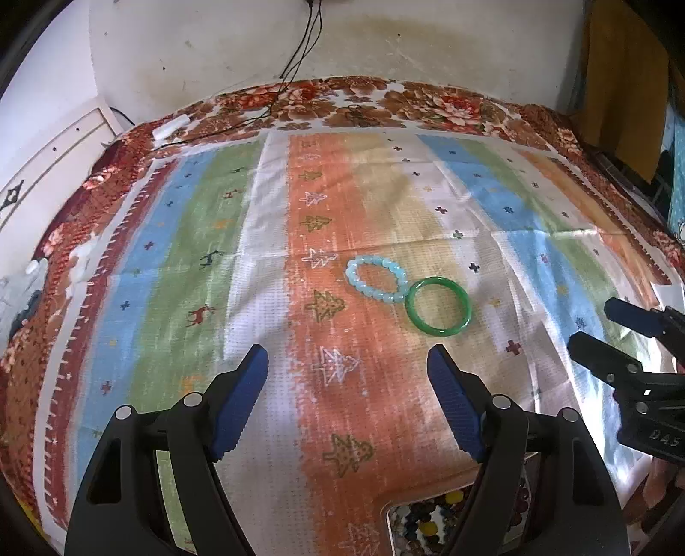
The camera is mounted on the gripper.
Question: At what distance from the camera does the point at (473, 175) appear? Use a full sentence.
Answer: The distance between the lens and the point at (473, 175) is 0.461 metres.

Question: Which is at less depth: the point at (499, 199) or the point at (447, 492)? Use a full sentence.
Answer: Between the point at (499, 199) and the point at (447, 492), the one closer to the camera is the point at (447, 492).

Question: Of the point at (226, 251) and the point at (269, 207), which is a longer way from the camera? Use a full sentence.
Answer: Of the two, the point at (226, 251) and the point at (269, 207), the farther is the point at (269, 207).

